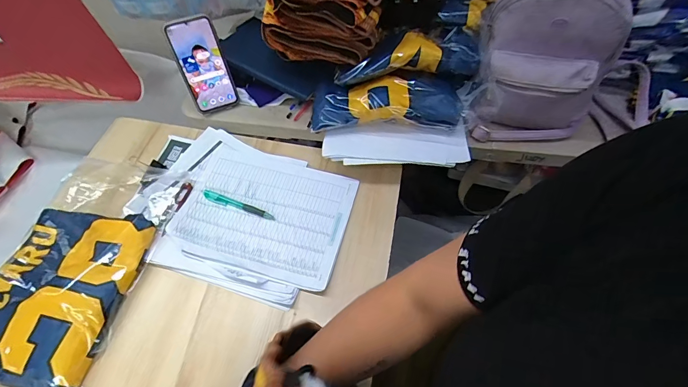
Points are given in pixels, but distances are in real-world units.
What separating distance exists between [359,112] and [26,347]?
1.889 feet

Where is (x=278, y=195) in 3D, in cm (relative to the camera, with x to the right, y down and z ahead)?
(-11.6, 0.4, 63.2)

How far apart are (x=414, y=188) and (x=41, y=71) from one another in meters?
1.25

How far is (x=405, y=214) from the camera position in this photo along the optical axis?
1087mm

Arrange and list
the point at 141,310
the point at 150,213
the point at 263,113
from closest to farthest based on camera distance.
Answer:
1. the point at 141,310
2. the point at 150,213
3. the point at 263,113

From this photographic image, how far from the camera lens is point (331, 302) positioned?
54.3cm

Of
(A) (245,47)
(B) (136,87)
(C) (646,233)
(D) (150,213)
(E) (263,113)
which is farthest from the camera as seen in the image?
(B) (136,87)

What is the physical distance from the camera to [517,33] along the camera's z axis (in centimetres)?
53.3

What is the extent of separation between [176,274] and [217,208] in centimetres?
12.6

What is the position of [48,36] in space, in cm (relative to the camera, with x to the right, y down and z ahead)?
(-86.2, -45.9, 103.7)

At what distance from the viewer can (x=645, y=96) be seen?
611 millimetres

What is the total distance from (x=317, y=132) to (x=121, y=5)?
20.13 inches

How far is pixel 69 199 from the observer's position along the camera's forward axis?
24.51 inches

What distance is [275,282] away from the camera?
1.790 feet

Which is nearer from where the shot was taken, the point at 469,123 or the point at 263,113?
the point at 469,123

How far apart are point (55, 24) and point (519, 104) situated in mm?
1214

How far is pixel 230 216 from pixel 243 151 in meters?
0.14

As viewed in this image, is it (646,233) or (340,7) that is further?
(340,7)

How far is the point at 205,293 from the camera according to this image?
0.54 m

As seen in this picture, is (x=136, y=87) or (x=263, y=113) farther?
(x=136, y=87)

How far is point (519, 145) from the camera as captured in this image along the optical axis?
0.62m

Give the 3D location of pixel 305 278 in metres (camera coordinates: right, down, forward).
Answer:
(-0.059, 0.131, 0.549)

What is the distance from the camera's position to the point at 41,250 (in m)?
0.55
